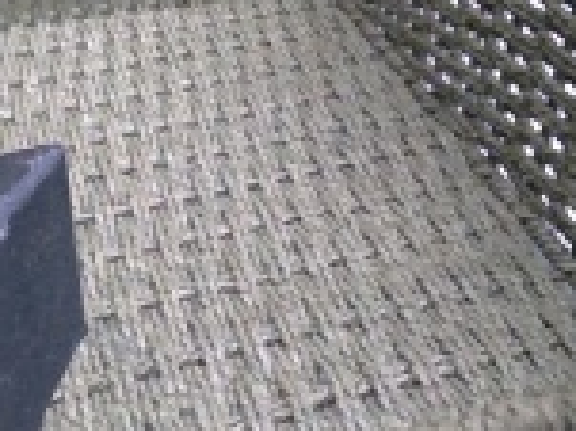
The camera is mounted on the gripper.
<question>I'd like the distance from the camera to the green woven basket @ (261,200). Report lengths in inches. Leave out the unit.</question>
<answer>11.8</answer>
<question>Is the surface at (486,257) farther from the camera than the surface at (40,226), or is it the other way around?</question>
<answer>surface at (486,257)</answer>
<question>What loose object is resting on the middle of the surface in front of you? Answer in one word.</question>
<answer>Nothing</answer>
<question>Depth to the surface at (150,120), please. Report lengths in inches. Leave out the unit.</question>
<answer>13.2</answer>
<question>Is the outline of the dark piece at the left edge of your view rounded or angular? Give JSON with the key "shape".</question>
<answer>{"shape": "angular"}</answer>
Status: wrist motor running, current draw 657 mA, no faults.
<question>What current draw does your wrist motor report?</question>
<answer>The wrist motor is drawing 657 mA.</answer>
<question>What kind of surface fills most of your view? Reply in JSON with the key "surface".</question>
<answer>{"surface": "woven, wicker-like"}</answer>
